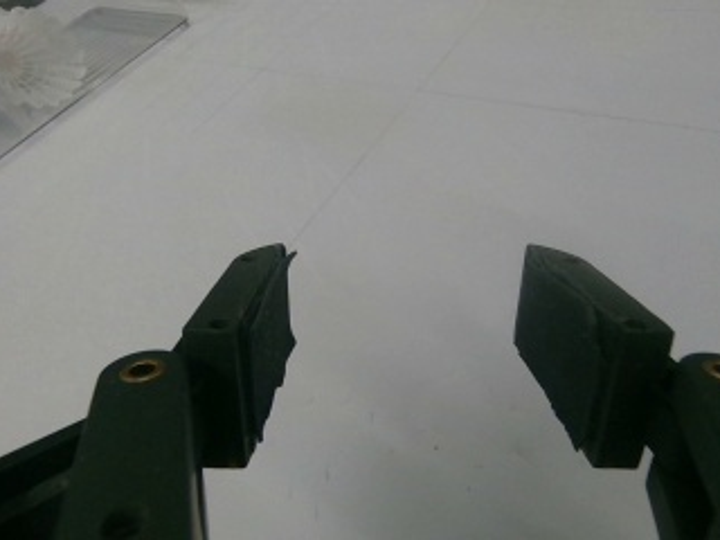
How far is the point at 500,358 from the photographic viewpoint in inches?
6.50

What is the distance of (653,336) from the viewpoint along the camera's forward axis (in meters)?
0.070

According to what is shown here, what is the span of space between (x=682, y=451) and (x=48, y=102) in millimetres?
437

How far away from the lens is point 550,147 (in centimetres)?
22.3

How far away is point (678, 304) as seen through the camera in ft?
0.534

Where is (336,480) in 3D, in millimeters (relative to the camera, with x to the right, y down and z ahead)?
(-7, 66, 153)

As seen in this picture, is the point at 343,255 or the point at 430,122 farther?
the point at 430,122

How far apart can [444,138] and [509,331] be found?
0.376ft

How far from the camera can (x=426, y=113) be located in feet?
0.854

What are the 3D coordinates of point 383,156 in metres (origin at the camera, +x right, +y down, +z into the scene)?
(0.012, -0.057, 0.245)

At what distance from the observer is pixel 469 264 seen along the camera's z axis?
7.58 inches

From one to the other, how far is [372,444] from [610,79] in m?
0.213

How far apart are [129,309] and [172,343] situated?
0.034 metres

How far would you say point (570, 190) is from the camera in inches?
8.06

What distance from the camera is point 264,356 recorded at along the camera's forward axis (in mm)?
83

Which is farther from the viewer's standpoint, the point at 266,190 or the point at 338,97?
the point at 338,97

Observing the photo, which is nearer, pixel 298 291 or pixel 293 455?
pixel 293 455

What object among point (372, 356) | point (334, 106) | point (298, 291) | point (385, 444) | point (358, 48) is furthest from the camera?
point (358, 48)

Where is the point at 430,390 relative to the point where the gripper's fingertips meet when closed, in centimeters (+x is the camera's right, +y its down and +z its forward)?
(1.4, 3.4, 5.2)

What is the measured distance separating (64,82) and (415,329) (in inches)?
13.92

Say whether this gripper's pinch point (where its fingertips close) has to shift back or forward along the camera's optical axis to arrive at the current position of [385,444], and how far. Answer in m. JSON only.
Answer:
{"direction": "forward", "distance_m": 0.044}

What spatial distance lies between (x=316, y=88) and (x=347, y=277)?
0.152m

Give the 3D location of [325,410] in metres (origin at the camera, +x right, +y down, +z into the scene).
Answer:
(-0.012, 0.048, 0.168)

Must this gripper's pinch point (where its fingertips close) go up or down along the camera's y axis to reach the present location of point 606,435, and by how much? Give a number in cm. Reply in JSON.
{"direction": "down", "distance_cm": 2.0}

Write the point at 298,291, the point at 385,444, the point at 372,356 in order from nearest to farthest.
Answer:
the point at 385,444
the point at 372,356
the point at 298,291

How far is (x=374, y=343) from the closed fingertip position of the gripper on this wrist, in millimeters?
71

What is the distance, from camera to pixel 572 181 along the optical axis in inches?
8.16
